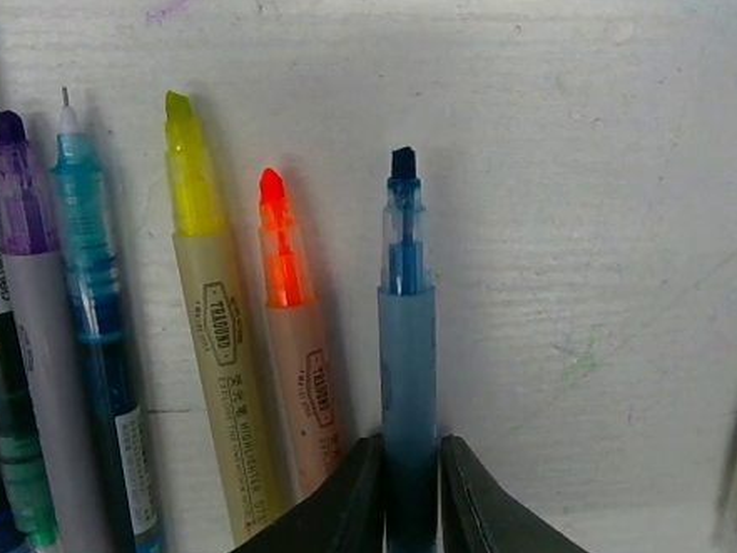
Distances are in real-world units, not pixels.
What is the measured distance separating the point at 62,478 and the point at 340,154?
0.090 meters

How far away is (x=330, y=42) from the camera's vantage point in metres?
0.125

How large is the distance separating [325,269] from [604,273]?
0.059 meters

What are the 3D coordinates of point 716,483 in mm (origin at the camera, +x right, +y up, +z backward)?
(85, -50, -150)

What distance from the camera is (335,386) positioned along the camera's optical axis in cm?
14.4

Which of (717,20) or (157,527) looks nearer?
(717,20)

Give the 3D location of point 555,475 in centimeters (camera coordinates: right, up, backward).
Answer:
(4.4, -4.7, -15.0)

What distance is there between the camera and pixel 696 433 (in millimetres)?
147

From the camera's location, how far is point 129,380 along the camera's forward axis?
0.138m

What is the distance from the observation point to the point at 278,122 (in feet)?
0.424

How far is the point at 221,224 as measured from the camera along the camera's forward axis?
0.129 m

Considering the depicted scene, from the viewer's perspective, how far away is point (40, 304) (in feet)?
0.428

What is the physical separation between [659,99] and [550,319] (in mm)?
49

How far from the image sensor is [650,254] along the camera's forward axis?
0.135 metres

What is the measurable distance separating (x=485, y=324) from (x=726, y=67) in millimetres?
69

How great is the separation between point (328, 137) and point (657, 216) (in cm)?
6.9

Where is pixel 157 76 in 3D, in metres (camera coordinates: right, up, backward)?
(-0.039, 0.037, -0.127)

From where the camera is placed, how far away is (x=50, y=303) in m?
0.131

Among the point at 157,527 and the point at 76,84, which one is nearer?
the point at 76,84
